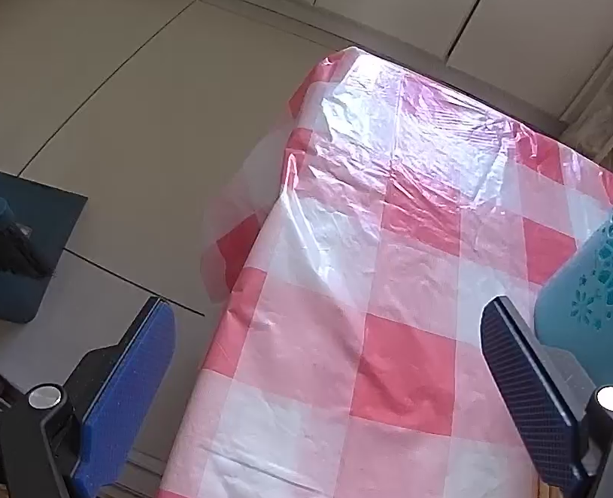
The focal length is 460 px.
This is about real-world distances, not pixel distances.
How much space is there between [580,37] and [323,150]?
43.43 inches

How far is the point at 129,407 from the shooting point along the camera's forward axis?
88mm

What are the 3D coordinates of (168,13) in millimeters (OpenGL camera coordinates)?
(-385, 626, -1102)

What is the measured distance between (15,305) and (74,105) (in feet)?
1.538

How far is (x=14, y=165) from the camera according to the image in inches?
29.43

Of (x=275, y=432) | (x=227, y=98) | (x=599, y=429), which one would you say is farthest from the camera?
(x=227, y=98)

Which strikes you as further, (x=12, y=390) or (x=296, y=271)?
(x=12, y=390)

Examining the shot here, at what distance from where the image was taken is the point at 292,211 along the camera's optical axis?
0.907ft

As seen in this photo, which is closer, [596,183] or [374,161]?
[374,161]

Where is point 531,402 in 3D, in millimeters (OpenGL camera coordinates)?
(45, -33, -83)

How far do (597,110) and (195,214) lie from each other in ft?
3.408

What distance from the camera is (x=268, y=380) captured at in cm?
21.9

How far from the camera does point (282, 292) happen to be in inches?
9.68

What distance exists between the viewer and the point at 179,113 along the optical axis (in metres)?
0.926

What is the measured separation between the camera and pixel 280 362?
0.740ft

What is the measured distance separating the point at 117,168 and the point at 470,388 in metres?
0.760

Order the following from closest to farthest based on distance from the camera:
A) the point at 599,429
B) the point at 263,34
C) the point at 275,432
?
the point at 599,429, the point at 275,432, the point at 263,34

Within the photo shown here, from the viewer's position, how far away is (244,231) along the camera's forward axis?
37.7 centimetres

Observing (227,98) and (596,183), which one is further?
(227,98)

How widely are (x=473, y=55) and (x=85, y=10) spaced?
108.3 cm

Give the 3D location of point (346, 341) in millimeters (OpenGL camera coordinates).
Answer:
(21, -49, -242)

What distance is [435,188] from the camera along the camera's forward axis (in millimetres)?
326

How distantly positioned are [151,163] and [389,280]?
690 mm
